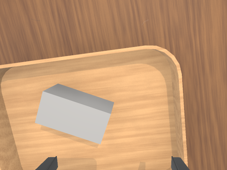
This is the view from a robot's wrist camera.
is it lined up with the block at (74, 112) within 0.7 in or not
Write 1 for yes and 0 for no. 0
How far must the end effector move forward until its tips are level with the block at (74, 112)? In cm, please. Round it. 5 cm
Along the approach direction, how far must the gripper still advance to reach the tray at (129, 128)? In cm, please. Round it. 9 cm
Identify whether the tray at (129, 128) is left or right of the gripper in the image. Right
